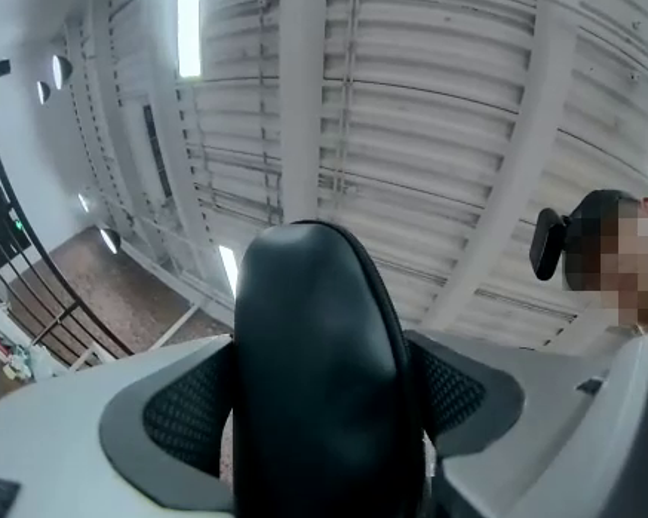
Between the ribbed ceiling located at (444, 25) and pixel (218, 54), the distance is 198 cm.
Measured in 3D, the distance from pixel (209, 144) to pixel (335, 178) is 162 cm.
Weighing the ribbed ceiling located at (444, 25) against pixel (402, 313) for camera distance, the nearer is the ribbed ceiling located at (444, 25).
